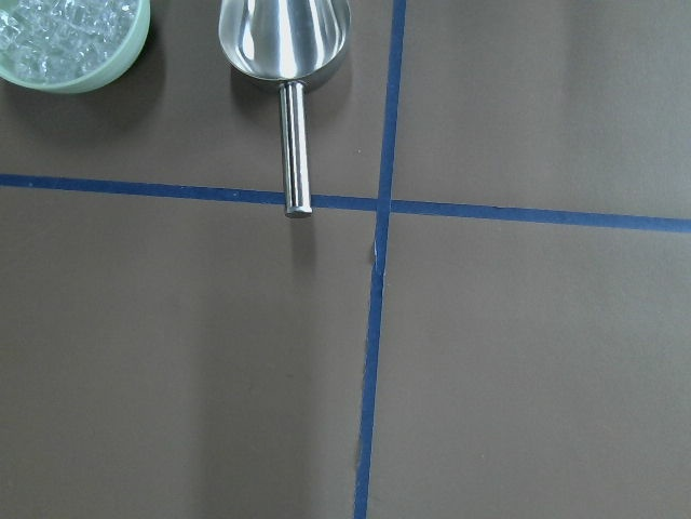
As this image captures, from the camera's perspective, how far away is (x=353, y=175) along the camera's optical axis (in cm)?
39.1

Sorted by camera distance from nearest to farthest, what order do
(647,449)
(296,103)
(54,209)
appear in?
(296,103) → (647,449) → (54,209)

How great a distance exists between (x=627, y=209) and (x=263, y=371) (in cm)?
30.5

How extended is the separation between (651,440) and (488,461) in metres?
0.122

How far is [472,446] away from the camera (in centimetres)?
37.8

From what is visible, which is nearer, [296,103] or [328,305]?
[296,103]

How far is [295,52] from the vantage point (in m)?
0.372

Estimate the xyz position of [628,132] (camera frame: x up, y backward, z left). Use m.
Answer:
(0.096, -0.382, -0.216)

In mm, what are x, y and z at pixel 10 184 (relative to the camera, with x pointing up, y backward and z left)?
(60, -405, 274)

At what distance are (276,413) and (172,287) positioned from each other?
0.423 feet

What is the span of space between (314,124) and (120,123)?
0.517 ft

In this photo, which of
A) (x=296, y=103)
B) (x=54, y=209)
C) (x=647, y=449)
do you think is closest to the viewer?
(x=296, y=103)

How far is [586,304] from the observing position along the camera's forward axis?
378 millimetres

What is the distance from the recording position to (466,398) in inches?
14.94

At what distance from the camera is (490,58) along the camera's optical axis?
39.0 cm

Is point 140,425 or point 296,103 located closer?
point 296,103

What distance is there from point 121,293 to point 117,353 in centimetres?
4.7

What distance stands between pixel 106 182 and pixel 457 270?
28.8 centimetres

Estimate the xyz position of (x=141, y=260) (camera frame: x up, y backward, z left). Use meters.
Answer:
(-0.002, -0.397, 0.163)

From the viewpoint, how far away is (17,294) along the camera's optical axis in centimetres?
40.1

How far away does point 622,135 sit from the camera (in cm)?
38.2

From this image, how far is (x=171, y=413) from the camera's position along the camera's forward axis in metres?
0.390

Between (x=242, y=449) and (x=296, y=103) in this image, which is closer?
(x=296, y=103)
